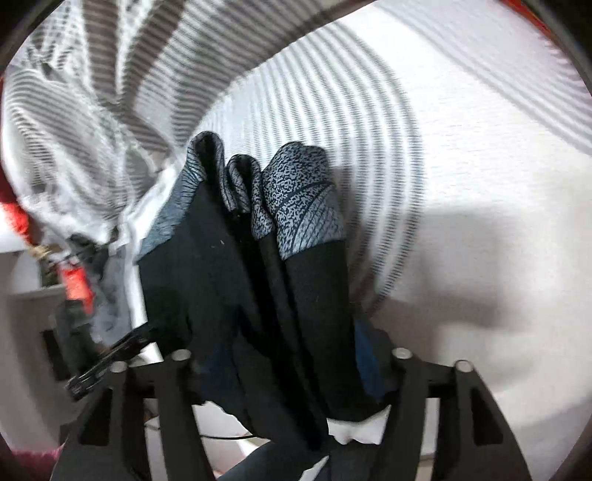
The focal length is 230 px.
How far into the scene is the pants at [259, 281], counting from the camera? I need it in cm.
It's about 10.3 centimeters away.
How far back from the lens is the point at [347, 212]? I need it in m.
Roughly 0.143 meters.
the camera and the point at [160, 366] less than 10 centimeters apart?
Yes.
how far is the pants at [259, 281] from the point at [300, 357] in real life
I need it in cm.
Close to 4.0 centimeters.
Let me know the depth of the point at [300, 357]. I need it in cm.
I'd say 9.6 centimeters.
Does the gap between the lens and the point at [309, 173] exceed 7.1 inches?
No.
